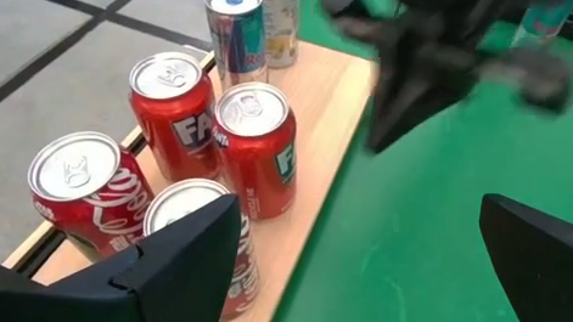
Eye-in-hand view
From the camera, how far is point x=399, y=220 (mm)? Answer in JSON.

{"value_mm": 446}

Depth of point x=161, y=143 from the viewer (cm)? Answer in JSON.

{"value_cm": 34.0}

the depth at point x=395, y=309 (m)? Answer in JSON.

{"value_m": 0.388}

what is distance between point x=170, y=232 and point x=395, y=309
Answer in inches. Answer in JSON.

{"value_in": 14.1}

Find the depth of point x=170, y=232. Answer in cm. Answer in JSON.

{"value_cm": 8.3}

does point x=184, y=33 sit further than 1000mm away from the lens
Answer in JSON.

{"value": true}

